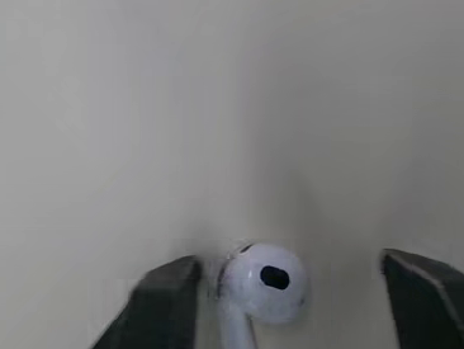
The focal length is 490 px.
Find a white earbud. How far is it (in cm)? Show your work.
Location: (263, 284)
Edge pixels: (222, 343), (287, 251)
Size in the image = √((287 - 222)² + (343 - 251)²) = 113 px
Physical size ≈ 2.4 cm
Distance = focal length × physical size / size in the image = 490 × 2.4 / 113 = 10.4 cm
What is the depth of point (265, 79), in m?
0.10
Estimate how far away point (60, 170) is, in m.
0.10
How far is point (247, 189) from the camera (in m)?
0.10
